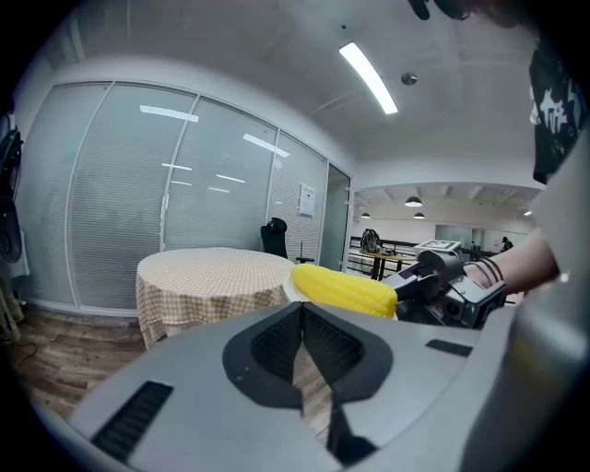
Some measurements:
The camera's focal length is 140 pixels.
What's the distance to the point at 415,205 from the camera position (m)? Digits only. 3.15
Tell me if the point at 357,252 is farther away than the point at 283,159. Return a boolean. True
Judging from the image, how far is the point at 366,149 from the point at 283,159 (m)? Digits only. 2.38
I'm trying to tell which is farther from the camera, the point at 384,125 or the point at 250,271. point at 384,125
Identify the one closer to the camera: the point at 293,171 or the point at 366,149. point at 293,171
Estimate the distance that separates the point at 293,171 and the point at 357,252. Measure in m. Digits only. 2.50
